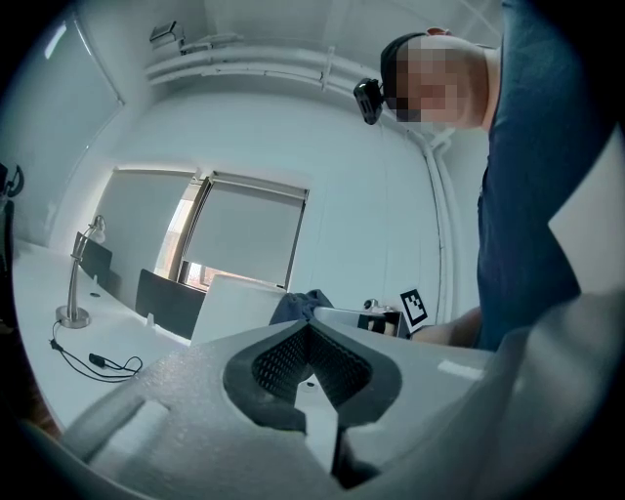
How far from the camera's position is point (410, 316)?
0.582ft

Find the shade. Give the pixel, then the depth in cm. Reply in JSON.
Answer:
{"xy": [244, 232], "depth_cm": 87.9}

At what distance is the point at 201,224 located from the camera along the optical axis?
85.5cm

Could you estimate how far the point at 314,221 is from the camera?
792mm

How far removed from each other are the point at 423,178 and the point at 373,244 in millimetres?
954

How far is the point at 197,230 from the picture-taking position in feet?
2.762

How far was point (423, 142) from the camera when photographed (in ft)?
3.893

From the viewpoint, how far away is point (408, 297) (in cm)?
19.4

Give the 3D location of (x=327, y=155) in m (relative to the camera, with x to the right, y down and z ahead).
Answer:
(0.113, -0.639, 0.921)

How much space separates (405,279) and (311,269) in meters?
0.606

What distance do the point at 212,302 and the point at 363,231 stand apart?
2.686ft

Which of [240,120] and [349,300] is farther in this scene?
[240,120]

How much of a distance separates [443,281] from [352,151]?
118.0 cm

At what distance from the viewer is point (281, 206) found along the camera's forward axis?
3.132 feet

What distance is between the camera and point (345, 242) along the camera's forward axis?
2.619 feet

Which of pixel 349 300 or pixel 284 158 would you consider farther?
pixel 284 158

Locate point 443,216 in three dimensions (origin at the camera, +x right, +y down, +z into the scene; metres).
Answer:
(1.099, -0.262, 0.968)

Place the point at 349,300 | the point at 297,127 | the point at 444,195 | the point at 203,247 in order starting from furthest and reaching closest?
1. the point at 444,195
2. the point at 297,127
3. the point at 203,247
4. the point at 349,300
